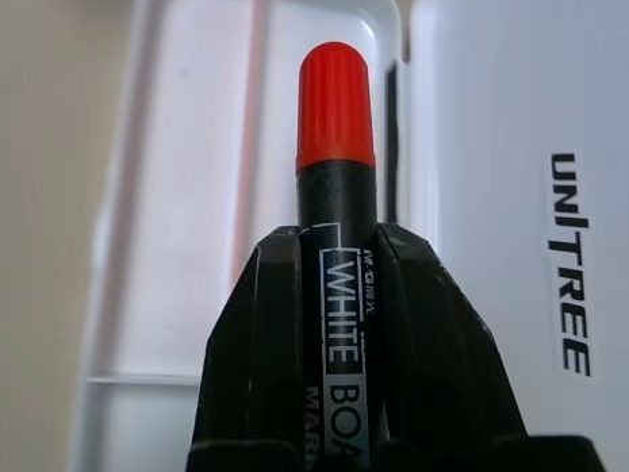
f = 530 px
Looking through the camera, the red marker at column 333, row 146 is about 4.6 inches away.
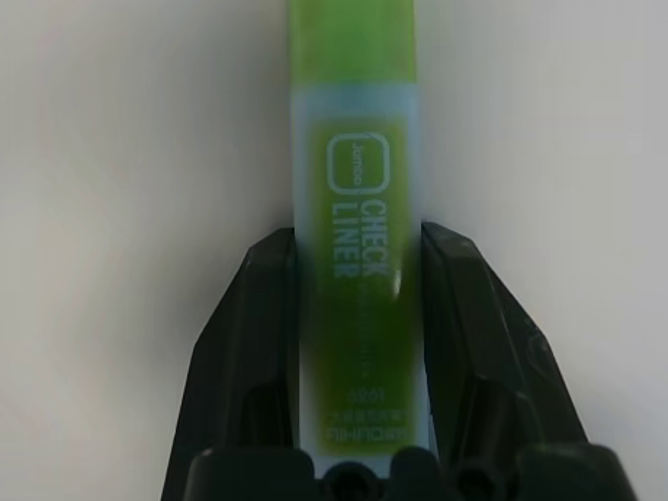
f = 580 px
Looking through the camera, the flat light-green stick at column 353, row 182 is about 4.1 inches away.
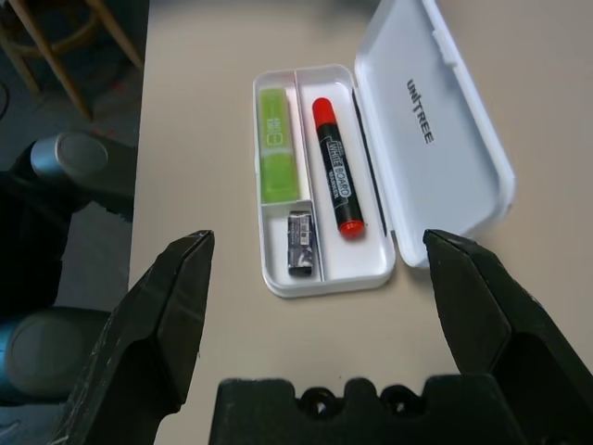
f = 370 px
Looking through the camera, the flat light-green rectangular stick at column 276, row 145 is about 11.2 inches away.
